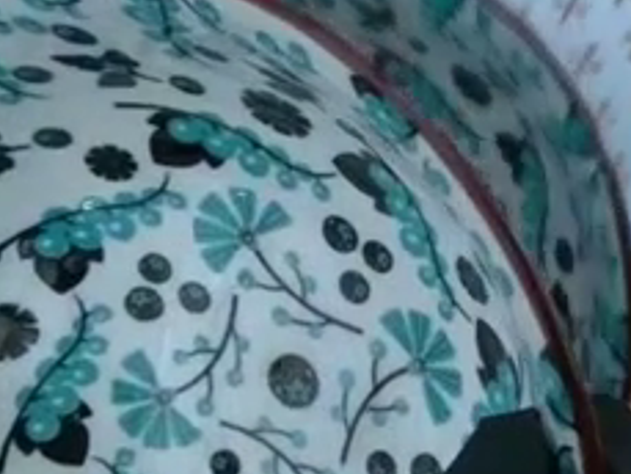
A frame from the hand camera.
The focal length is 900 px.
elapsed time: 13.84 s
1. Depth-wise, which is further back, the spot at x=318, y=150 or the spot @ x=130, y=321?
the spot @ x=130, y=321
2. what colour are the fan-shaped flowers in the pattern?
teal green
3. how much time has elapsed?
13.84 s have elapsed.
4. What depth would a depth sensor at the camera report for the spot at x=326, y=224?
5.8 inches
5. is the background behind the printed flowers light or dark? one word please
light
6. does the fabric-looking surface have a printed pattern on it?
yes, it does
